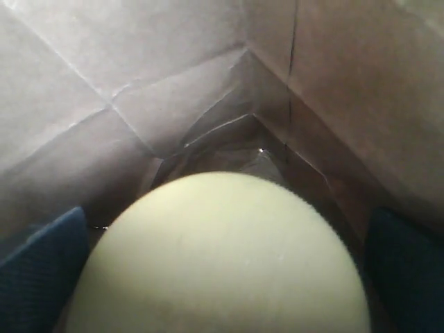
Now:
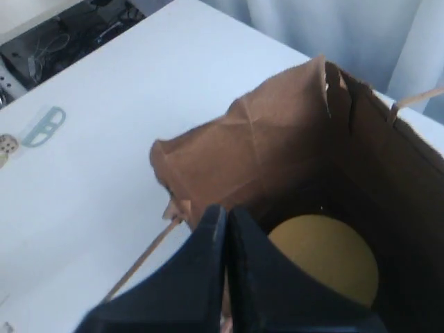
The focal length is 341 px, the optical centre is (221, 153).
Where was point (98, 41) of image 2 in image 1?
out of view
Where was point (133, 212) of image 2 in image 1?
out of view
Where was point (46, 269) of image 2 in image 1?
out of view
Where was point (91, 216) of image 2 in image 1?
out of view
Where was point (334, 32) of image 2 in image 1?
out of view
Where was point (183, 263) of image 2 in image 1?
on the gripper
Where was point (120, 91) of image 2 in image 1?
out of view
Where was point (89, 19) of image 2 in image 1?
out of view
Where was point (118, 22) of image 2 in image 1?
out of view
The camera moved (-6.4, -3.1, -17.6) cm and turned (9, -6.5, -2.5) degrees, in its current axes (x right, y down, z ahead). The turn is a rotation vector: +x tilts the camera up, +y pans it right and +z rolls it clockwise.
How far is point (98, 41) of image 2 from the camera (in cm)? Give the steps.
In image 1: out of view, so can't triangulate
Depth ~ 237.7 cm
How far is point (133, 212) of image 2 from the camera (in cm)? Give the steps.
In image 1: out of view, so can't triangulate
Depth ~ 52.9 cm
